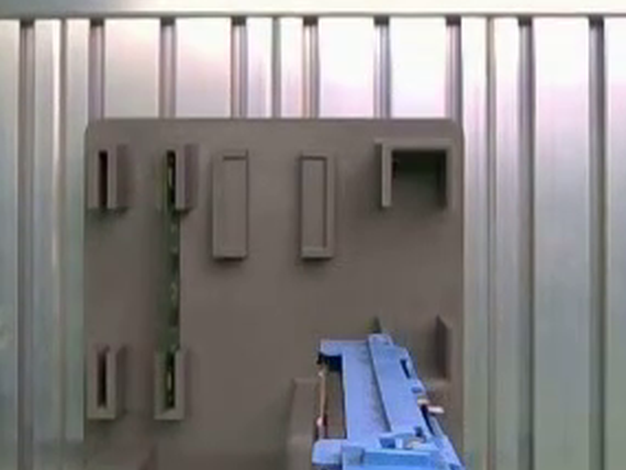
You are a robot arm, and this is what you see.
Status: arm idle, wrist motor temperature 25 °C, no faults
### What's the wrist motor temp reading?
25 °C

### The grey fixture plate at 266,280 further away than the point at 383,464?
yes

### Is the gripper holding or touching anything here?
can't tell, no gripper fingers clearly visible

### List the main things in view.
grey-brown fixture, thin green board, blue plastic part, ribbed metal surface

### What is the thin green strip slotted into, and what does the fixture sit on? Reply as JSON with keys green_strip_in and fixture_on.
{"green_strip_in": "slotted holders on the fixture", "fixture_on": "ribbed metal surface"}

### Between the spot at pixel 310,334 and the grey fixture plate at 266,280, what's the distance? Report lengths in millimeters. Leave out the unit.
38

